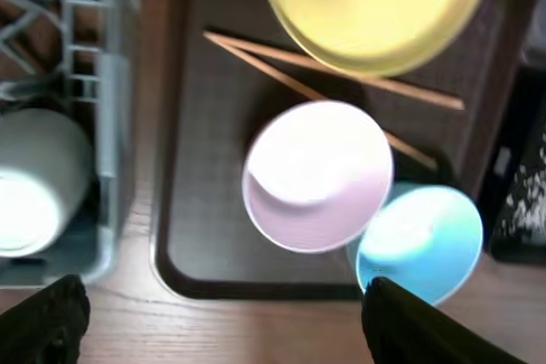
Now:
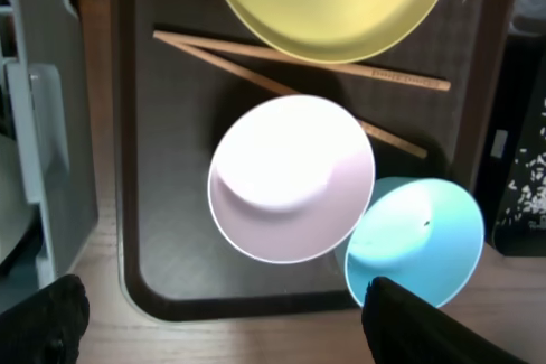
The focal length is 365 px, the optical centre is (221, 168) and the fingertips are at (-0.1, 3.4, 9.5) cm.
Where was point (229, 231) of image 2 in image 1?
[259, 219]
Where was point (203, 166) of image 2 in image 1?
[237, 159]
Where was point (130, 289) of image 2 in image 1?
[158, 265]
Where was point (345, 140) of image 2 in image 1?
[369, 146]
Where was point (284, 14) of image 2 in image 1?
[324, 26]
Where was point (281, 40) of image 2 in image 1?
[318, 50]
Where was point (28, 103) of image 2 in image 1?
[111, 90]
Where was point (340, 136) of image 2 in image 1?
[365, 142]
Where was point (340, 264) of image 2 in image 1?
[351, 259]
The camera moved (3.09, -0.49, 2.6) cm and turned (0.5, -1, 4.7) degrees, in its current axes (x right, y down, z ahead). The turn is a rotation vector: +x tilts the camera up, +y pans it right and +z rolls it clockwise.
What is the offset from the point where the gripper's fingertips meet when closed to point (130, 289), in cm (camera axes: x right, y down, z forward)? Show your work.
In image 1: (158, 265)
Lens distortion: small
Without the rotation = (158, 265) rotated by (-0.5, 1, -4.7) degrees = (173, 273)
Parallax in x = 173 - 130 = 43 px
Pixels from centre = 173 - 221 = -48 px
Depth = (focal length * move right - pixels from centre * move ahead) / parallax = (365 * 3.09 - (-48) * 2.6) / 43 = (1127.85 - (-124.8)) / 43 = 1252.65 / 43 = 29.1 cm
Right of the camera = (x - centre x) * depth / focal length = (130 - 221) * 29.1 / 365 = -7.3 cm
Down from the camera = (y - centre y) * depth / focal length = (289 - 168) * 29.1 / 365 = 9.6 cm
Offset = (right, down, depth) - fingertips = (-7.3, 9.6, 29.1) - (-0.1, 3.4, 9.5) = (-7.2, 6.2, 19.6) cm
Between the fingers? no
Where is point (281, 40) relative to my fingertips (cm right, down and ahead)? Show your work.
In image 1: (318, 50)
Lens distortion: small
Without the rotation = (318, 50) rotated by (-0.5, 1, -4.7) degrees = (315, 45)
Parallax in x = 315 - 281 = 34 px
Pixels from centre = 315 - 221 = 94 px
Depth = (focal length * move right - pixels from centre * move ahead) / parallax = (365 * 3.09 - 94 * 2.6) / 34 = (1127.85 - 244.4) / 34 = 883.45 / 34 = 26.0 cm
Right of the camera = (x - centre x) * depth / focal length = (281 - 221) * 26.0 / 365 = 4.3 cm
Down from the camera = (y - centre y) * depth / focal length = (40 - 168) * 26.0 / 365 = -9.1 cm
Offset = (right, down, depth) - fingertips = (4.3, -9.1, 26.0) - (-0.1, 3.4, 9.5) = (4.4, -12.5, 16.5) cm
Between the fingers? no
